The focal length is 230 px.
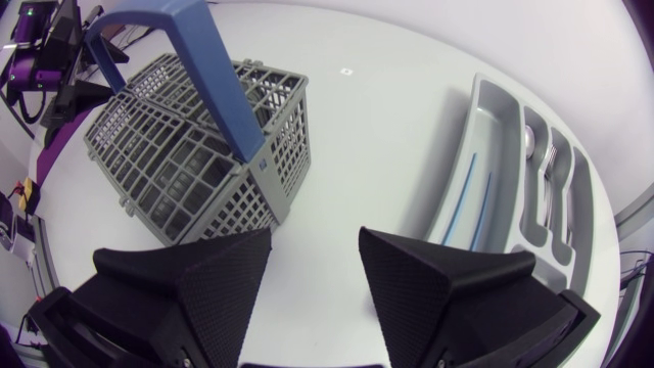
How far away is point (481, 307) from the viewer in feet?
0.128

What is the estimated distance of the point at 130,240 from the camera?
21.9 cm

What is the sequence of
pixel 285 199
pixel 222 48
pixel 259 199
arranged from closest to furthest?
pixel 222 48, pixel 259 199, pixel 285 199

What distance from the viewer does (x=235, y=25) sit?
0.504 metres

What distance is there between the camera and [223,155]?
0.130 metres

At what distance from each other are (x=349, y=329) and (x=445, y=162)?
0.725 ft

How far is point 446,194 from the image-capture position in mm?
192

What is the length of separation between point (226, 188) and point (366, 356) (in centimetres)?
18.9

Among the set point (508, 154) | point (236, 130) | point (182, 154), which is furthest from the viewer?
point (508, 154)

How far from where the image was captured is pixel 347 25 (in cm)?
45.9

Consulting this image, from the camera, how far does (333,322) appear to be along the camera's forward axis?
17.9 centimetres

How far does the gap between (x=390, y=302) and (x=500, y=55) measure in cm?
59.4

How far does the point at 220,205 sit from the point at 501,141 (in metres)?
0.367

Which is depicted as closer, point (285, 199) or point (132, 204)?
point (132, 204)

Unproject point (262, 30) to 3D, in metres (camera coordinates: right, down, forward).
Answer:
(-0.132, -0.336, 0.466)

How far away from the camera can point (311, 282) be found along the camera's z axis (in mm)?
200

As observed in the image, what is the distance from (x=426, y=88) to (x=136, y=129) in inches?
15.47

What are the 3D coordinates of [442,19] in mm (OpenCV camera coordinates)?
(293, -356, 398)

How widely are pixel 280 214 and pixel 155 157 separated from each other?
11.7cm

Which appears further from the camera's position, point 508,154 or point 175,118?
point 508,154

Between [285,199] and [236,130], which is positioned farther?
[285,199]

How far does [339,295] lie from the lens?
19.2 cm

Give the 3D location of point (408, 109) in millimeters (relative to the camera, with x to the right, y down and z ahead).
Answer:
(130, -90, 308)
